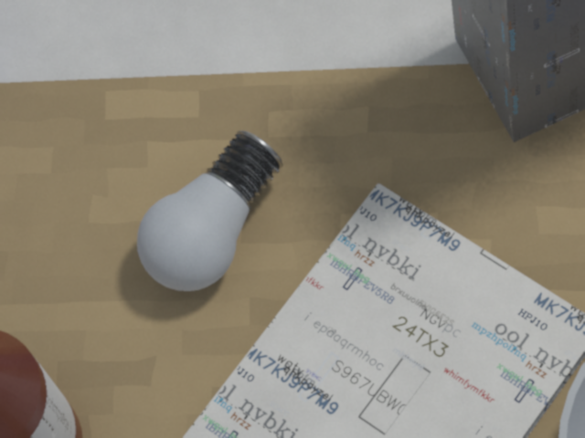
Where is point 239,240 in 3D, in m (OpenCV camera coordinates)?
(-0.023, 0.010, 0.898)

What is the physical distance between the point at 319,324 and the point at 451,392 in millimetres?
64

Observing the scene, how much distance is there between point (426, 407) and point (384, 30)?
0.609 ft

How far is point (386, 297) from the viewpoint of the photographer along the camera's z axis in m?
0.87

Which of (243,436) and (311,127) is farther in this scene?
(311,127)

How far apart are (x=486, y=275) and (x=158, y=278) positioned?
0.460 feet

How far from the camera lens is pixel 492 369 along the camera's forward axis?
0.85 metres

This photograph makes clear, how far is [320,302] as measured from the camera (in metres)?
0.87

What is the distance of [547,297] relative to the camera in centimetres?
85.9

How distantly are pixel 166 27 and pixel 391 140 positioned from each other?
0.12 meters

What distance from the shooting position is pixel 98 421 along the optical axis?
34.39 inches

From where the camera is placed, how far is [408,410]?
0.85 metres

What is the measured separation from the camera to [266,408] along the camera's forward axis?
0.86 metres

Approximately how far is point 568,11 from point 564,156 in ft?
0.34

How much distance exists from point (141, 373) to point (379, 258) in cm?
11.5

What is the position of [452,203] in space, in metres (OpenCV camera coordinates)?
(0.071, -0.007, 0.892)

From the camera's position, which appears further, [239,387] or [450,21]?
[450,21]

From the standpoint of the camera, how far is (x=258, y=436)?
85.1cm

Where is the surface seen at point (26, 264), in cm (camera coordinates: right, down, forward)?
(-11.9, 2.0, 90.6)

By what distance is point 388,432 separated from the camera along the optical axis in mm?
845
